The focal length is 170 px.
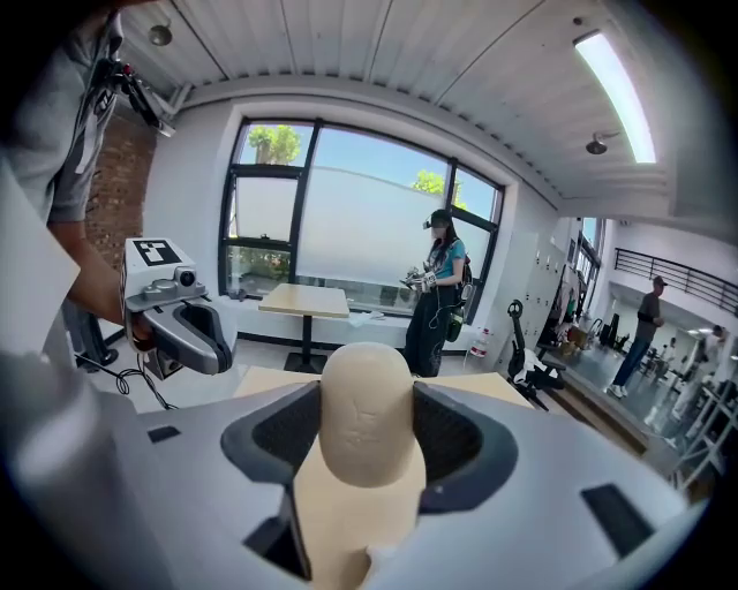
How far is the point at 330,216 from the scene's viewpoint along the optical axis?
181.5 centimetres

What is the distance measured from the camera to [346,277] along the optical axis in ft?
6.74

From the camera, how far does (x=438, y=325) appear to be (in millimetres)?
1458

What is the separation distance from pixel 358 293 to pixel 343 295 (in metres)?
0.65

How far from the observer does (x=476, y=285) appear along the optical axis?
2.33 m

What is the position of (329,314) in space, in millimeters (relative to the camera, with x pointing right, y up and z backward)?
(-249, -106, -1104)

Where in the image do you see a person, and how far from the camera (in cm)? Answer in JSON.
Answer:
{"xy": [439, 295], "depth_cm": 142.0}

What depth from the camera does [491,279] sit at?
2.17m

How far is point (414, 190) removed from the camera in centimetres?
186.3

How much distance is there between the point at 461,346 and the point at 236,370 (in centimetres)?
273.0

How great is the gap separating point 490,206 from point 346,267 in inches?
88.98

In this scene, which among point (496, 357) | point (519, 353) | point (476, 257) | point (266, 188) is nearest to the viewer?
point (519, 353)

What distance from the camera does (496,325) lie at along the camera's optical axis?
2.00 meters

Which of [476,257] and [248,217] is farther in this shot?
[476,257]

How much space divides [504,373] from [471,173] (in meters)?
2.77

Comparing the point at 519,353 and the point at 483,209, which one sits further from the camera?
the point at 483,209

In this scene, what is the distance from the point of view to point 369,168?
1.72 m

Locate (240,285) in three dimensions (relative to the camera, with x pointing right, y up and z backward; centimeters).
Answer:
(-155.9, 15.3, -185.5)
